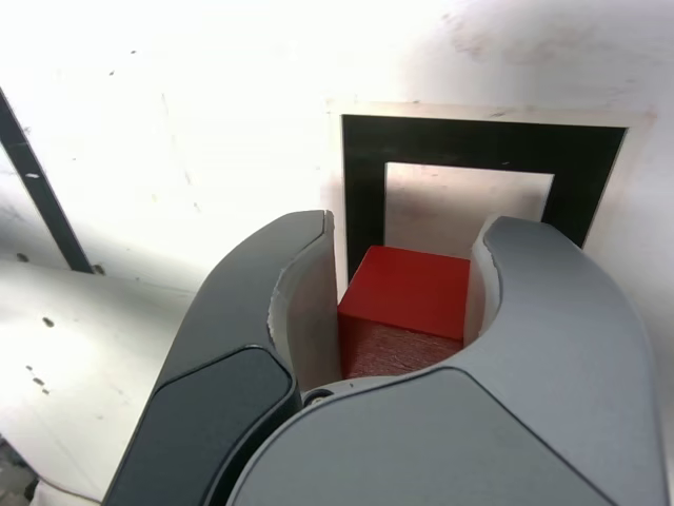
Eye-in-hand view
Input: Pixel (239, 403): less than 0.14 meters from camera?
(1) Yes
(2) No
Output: 1
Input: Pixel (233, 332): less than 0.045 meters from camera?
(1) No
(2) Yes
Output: 1
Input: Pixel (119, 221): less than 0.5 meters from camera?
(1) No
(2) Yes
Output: 2
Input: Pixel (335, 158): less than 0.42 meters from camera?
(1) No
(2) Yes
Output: 2
